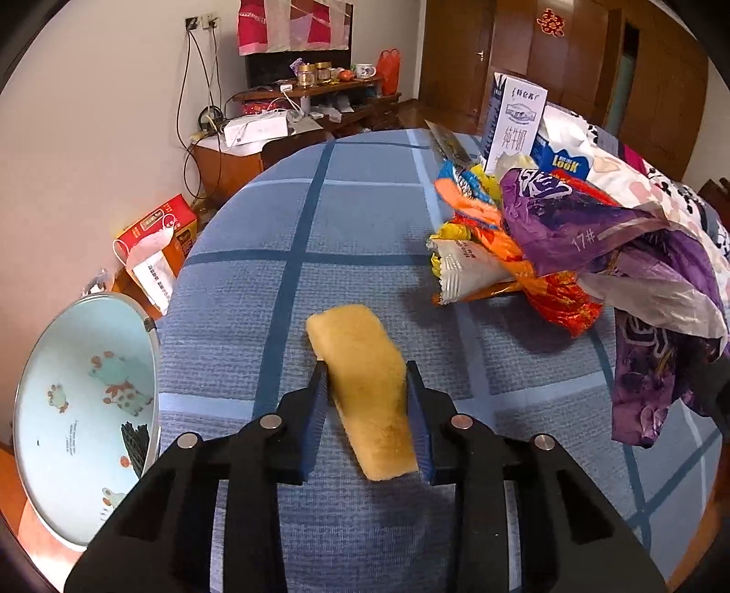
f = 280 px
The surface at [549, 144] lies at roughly 22.3 centimetres from the camera.
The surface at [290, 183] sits 24.4 centimetres from the camera.
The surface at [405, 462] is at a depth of 9.4 centimetres.
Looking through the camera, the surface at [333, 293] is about 16.4 centimetres away.
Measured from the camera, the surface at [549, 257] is 9.5 centimetres away.
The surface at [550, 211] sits 9.1 centimetres from the camera.
